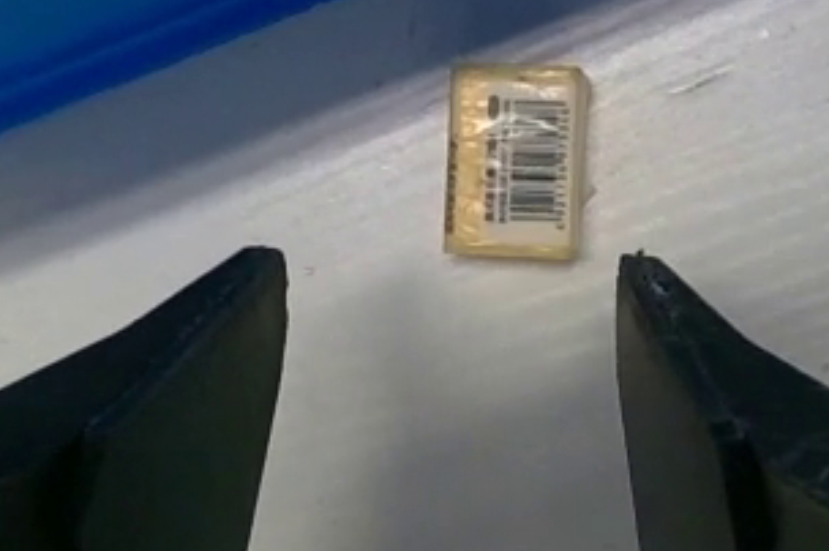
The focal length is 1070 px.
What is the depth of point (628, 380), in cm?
13.2
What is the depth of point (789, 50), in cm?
18.5
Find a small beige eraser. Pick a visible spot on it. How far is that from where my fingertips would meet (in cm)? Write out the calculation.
Where the fingertips would meet: pixel (445, 276), depth ≈ 14.9 cm
Small beige eraser: pixel (519, 118), depth ≈ 17.7 cm
Ahead = object depth − fingertip depth = 17.7 − 14.9 = 2.8 cm
Right of the fingertips ≈ 1.1 cm
Down from the fingertips ≈ -2.3 cm
Total distance = √(ahead² + right² + down²) = √(2.8² + 1.1² + (-2.3)²) = 3.8 cm
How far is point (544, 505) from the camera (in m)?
0.190
